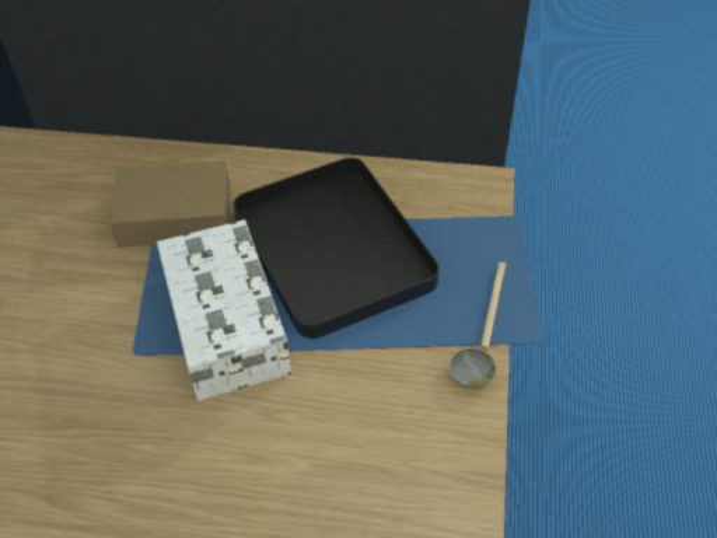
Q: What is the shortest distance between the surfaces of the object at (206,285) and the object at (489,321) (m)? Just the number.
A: 0.233
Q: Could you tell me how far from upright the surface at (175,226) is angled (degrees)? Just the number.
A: 1
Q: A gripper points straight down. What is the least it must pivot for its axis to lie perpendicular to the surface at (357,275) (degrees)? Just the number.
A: 0
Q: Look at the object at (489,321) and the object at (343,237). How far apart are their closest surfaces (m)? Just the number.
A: 0.072
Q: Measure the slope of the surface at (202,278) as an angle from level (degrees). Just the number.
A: 0
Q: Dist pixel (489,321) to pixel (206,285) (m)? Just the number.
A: 0.351
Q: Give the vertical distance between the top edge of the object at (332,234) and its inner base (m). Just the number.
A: 0.026
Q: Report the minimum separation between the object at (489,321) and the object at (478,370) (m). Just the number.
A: 0.009
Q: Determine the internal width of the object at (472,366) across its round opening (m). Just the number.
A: 0.051
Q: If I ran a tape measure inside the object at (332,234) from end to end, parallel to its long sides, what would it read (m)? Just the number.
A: 0.252
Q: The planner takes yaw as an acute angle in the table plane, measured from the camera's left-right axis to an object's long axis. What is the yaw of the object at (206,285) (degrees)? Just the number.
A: 71
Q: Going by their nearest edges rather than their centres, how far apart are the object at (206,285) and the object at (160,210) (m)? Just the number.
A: 0.040
